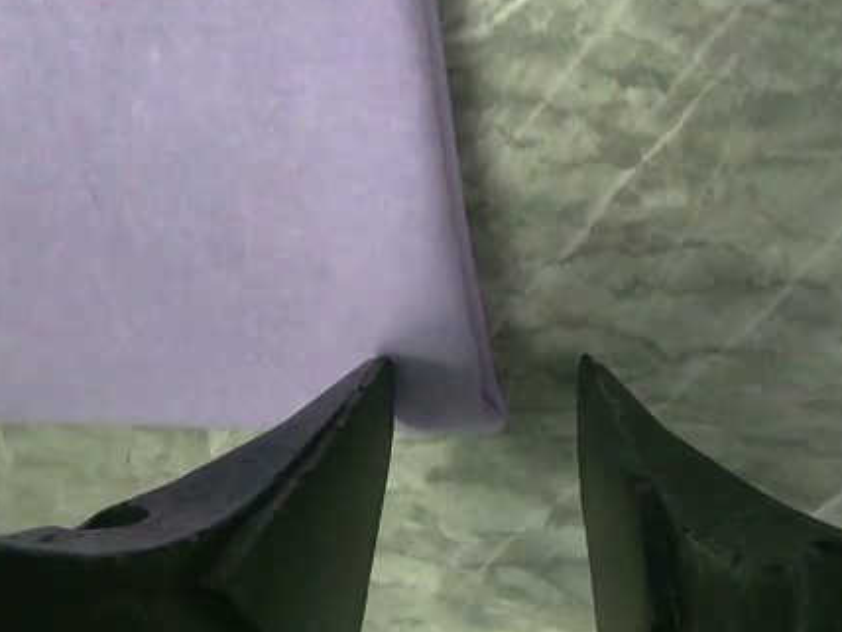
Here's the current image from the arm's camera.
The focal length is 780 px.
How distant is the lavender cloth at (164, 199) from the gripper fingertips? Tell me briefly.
Around 72 mm to the lavender cloth.

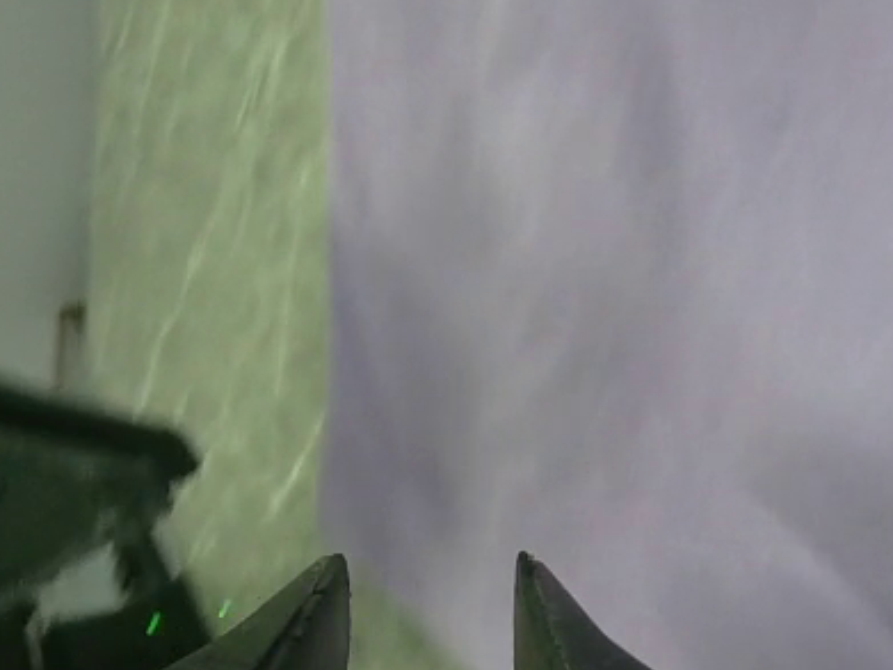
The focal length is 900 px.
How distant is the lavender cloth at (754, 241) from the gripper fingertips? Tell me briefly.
Around 92 mm to the lavender cloth.

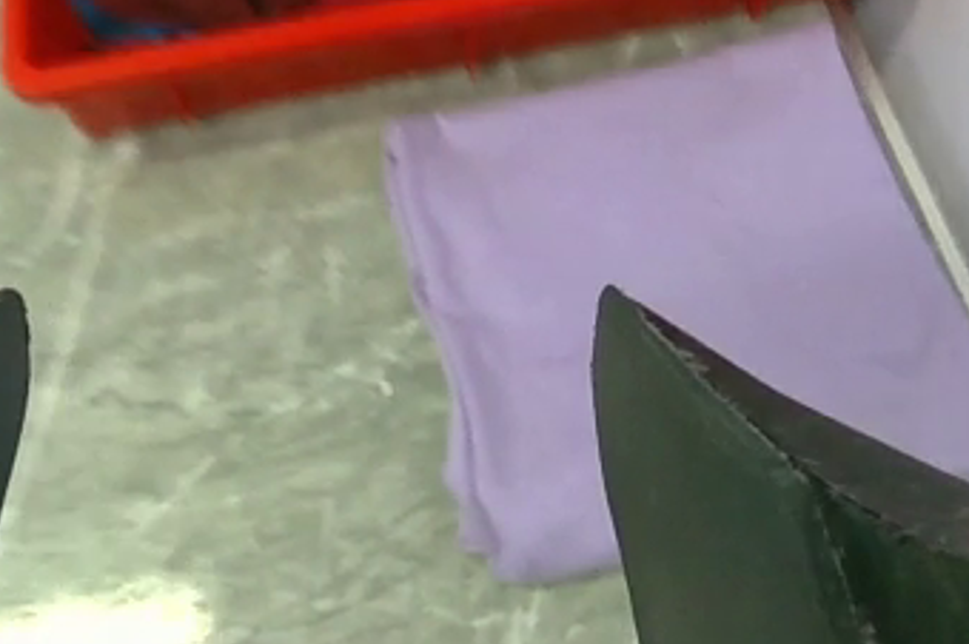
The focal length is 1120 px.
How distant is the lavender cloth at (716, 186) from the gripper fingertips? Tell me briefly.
Around 398 mm to the lavender cloth.

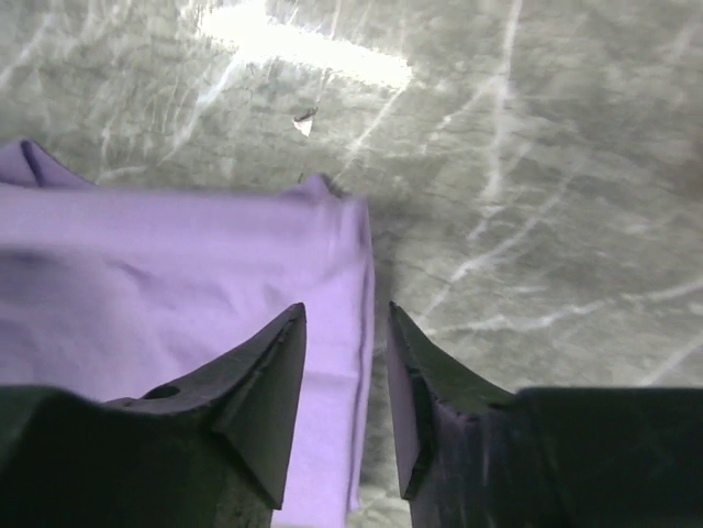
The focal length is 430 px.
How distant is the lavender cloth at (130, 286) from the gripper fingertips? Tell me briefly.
Around 158 mm to the lavender cloth.

